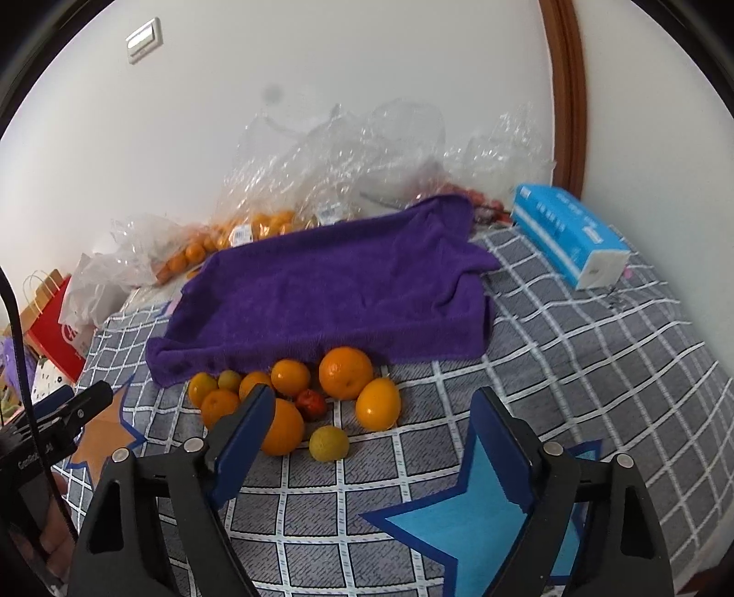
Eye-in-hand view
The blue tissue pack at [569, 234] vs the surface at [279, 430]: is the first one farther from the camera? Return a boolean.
True

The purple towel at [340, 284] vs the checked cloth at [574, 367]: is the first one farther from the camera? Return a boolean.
True

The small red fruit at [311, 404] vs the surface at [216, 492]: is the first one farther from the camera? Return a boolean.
True

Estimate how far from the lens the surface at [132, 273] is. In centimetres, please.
Approx. 38.1 centimetres

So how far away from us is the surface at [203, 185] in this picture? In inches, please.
Approx. 17.8 inches

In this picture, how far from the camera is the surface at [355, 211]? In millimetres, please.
Approx. 396 millimetres

